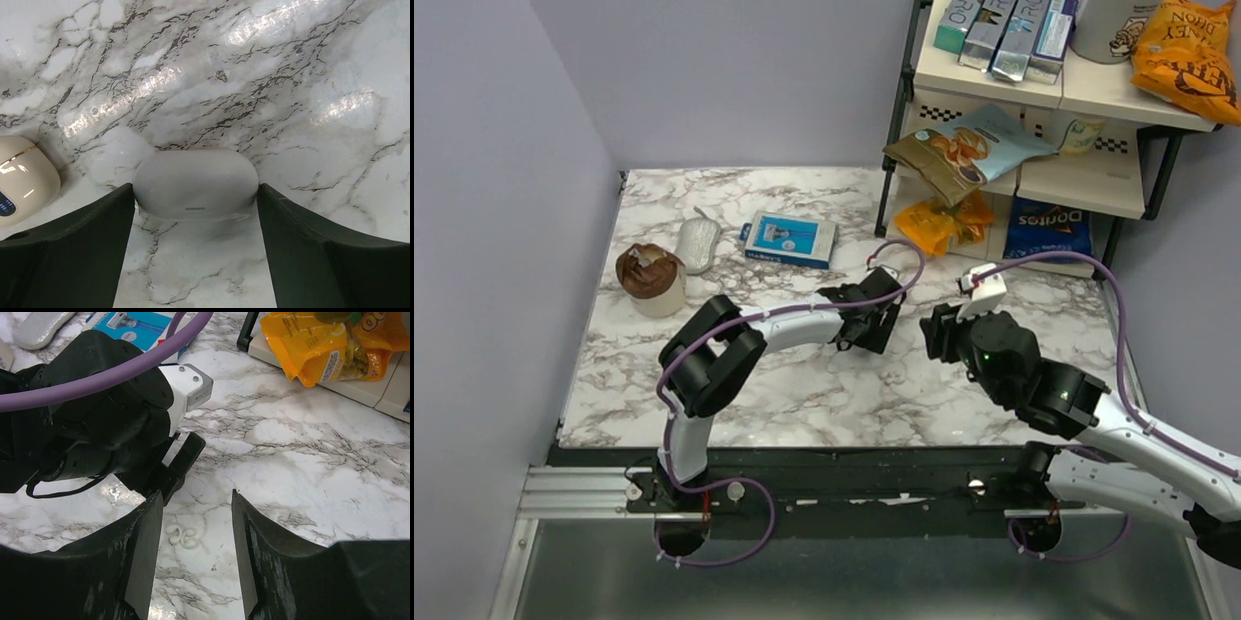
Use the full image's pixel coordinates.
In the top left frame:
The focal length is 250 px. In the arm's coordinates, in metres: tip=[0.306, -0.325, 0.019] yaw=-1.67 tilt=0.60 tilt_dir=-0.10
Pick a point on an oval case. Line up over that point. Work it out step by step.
Oval case: pixel (195, 185)
Where the gripper would land: (196, 188)
Error right in the image ≈ 0.001 m
Error up in the image ≈ 0.010 m
Image right, in the arm's axes = (cos(yaw), sin(yaw)) = (cos(-1.67), sin(-1.67)) = (-0.099, -0.995)
Image up, in the arm's axes = (-sin(yaw), cos(yaw)) = (0.995, -0.099)
Move = error right · image right + error up · image up = 0.001 · (-0.099, -0.995) + 0.010 · (0.995, -0.099) = (0.010, -0.002) m
Target = tip + move = (0.306, -0.325) + (0.010, -0.002) = (0.316, -0.327) m
Distance to move = √(0.010² + (-0.002)²) = 0.010 m
Already lined up (within 0.02 m)? 0.010 < 0.02, so yes
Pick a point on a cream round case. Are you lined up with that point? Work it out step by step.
Cream round case: pixel (22, 179)
Where the gripper would land: (196, 188)
Error right in the image ≈ -0.089 m
Error up in the image ≈ 0.013 m
Image right, in the arm's axes = (cos(yaw), sin(yaw)) = (cos(-1.67), sin(-1.67)) = (-0.099, -0.995)
Image up, in the arm's axes = (-sin(yaw), cos(yaw)) = (0.995, -0.099)
Move = error right · image right + error up · image up = -0.089 · (-0.099, -0.995) + 0.013 · (0.995, -0.099) = (0.022, 0.087) m
Target = tip + move = (0.306, -0.325) + (0.022, 0.087) = (0.328, -0.238) m
Distance to move = √(0.022² + 0.087²) = 0.090 m
Lined up (within 0.02 m)? 0.090 ≥ 0.02, so no
